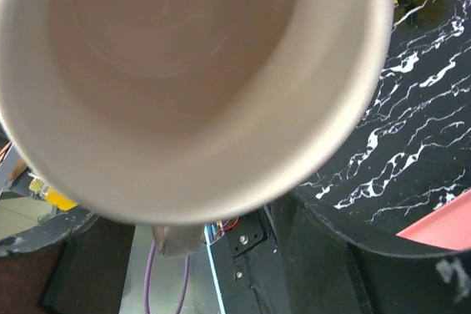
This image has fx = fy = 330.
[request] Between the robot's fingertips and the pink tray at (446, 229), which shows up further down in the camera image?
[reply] The pink tray at (446, 229) is further down in the camera image.
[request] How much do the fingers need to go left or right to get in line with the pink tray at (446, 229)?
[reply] Maybe 26.9 cm right.
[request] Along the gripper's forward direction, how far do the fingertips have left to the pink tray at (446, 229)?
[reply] Close to 7.1 cm.
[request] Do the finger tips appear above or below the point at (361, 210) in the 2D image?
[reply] The finger tips appear above the point at (361, 210) in the 2D image.
